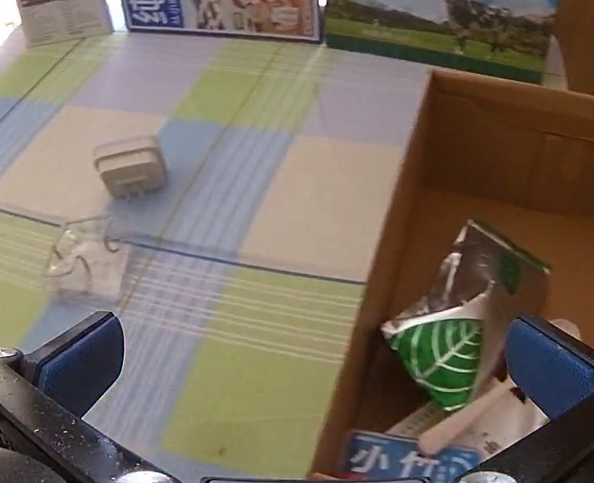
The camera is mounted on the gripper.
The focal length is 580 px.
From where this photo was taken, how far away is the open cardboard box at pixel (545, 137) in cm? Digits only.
44.5
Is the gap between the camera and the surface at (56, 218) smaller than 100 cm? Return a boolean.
True
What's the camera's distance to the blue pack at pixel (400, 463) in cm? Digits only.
31.2
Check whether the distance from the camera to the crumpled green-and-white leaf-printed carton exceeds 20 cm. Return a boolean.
True
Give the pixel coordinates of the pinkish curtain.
Not in the image.
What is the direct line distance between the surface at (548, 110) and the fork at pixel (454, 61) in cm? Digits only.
Not in this picture.
